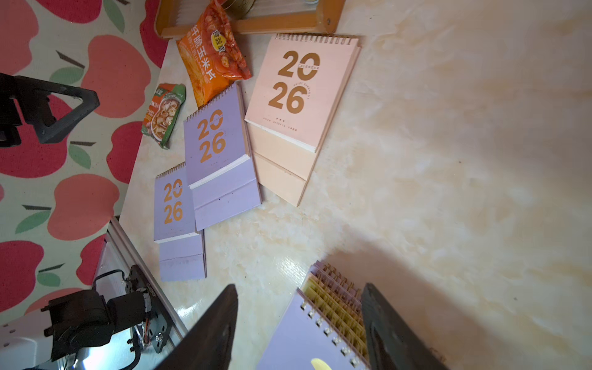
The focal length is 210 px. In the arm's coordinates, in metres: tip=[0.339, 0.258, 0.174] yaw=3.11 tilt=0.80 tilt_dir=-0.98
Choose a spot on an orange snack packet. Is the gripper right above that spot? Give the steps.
Orange snack packet: pixel (212, 58)
Going straight down, the gripper lands at: (372, 249)
Offset right in the image ≈ -0.241 m
Offset up in the image ≈ 0.282 m
Image right, in the arm's axes = (cos(yaw), sin(yaw)) = (cos(3.11), sin(3.11)) = (-1.000, 0.032)
Image up, in the arm's axes = (-sin(yaw), cos(yaw)) = (-0.032, -1.000)
Move = offset right × image right + offset up × image up = -0.241 × (-1.000, 0.032) + 0.282 × (-0.032, -1.000) = (0.232, -0.290) m
New position = tip + move = (0.339, 0.258) + (0.232, -0.290) = (0.571, -0.032) m
Length of the move = √(0.232² + (-0.290)²) = 0.371 m
Lined up (within 0.02 m)? 0.371 ≥ 0.02, so no
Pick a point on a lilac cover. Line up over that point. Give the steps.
Lilac cover: pixel (227, 102)
Going straight down, the gripper lands at: (372, 249)
Offset right in the image ≈ -0.239 m
Offset up in the image ≈ 0.222 m
Image right, in the arm's axes = (cos(yaw), sin(yaw)) = (cos(3.11), sin(3.11)) = (-1.000, 0.032)
Image up, in the arm's axes = (-sin(yaw), cos(yaw)) = (-0.032, -1.000)
Move = offset right × image right + offset up × image up = -0.239 × (-1.000, 0.032) + 0.222 × (-0.032, -1.000) = (0.232, -0.230) m
New position = tip + move = (0.339, 0.258) + (0.232, -0.230) = (0.571, 0.028) m
Length of the move = √(0.232² + (-0.230)²) = 0.327 m
Lined up already (within 0.02 m)? 0.327 ≥ 0.02, so no
